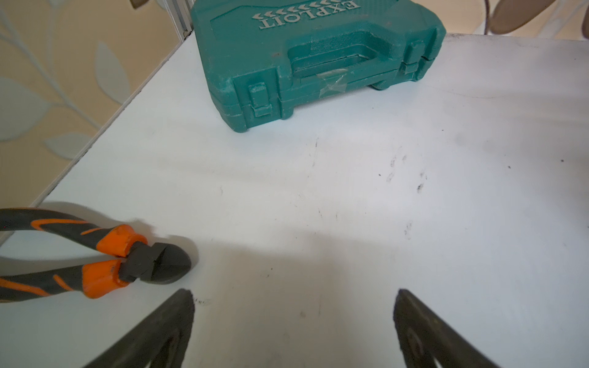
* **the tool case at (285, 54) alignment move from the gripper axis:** left by 0.007 metres / up by 0.102 metres
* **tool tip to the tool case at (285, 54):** 0.181 metres
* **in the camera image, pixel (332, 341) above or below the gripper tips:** below
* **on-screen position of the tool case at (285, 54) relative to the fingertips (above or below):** above
